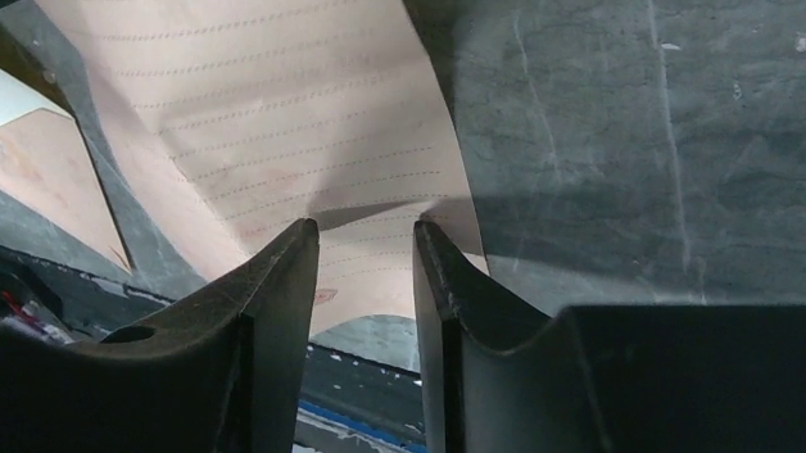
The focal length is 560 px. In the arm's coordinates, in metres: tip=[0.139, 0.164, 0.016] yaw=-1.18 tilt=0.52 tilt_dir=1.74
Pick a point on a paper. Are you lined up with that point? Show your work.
Paper: at (254, 81)
Going straight down, the gripper lands at: (371, 221)
Gap right in the image ≈ -0.023 m
Gap up in the image ≈ 0.044 m
Image right, in the arm's axes = (cos(yaw), sin(yaw)) = (cos(-1.18), sin(-1.18)) = (0.381, -0.925)
Image up, in the arm's axes = (-sin(yaw), cos(yaw)) = (0.925, 0.381)
Move = gap right × image right + gap up × image up = -0.023 × (0.381, -0.925) + 0.044 × (0.925, 0.381) = (0.032, 0.038) m
Goal = tip + move = (0.139, 0.164) + (0.032, 0.038) = (0.171, 0.202) m
Distance to move = √(0.032² + 0.038²) = 0.050 m
Lined up (within 0.02 m)? 0.050 ≥ 0.02, so no
